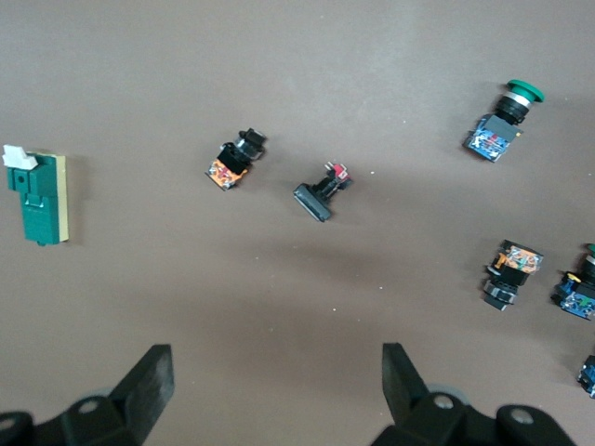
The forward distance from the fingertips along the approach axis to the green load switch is 0.295 m.
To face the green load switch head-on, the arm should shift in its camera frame up.
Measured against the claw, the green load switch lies left.
